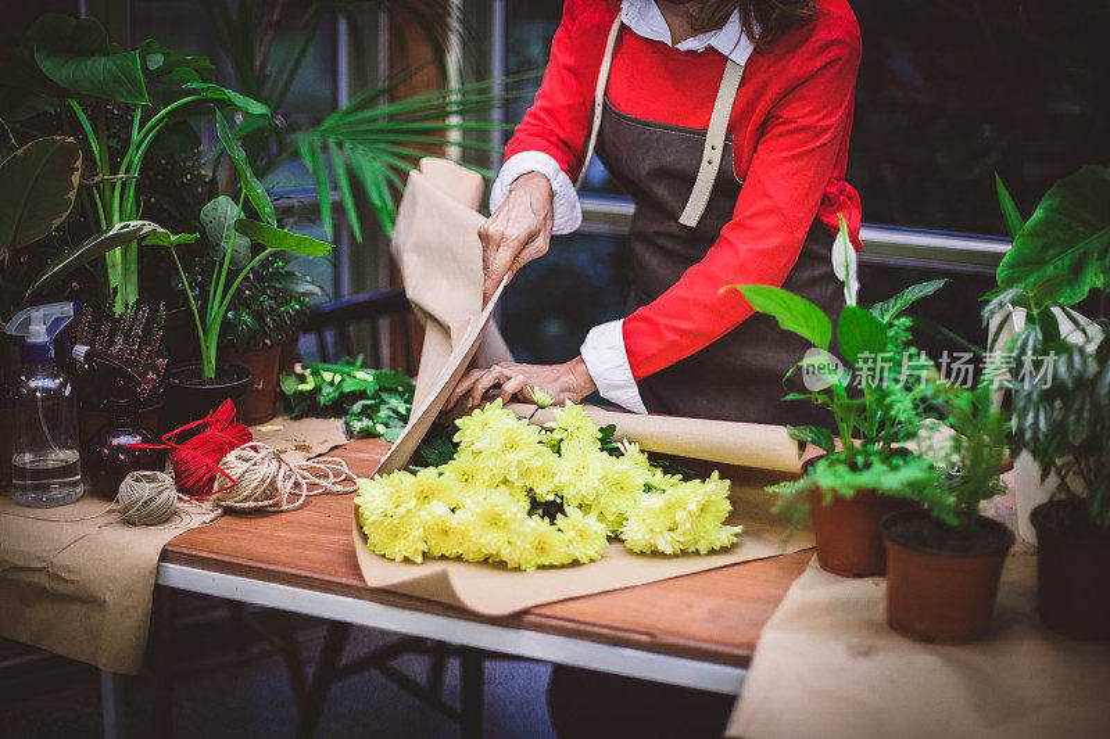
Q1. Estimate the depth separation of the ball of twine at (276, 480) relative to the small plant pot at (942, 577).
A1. around 0.33 m

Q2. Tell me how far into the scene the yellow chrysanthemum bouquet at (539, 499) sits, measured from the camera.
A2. around 1.69 m

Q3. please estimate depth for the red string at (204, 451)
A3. around 1.86 m

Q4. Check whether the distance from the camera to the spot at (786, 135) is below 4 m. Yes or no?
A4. yes

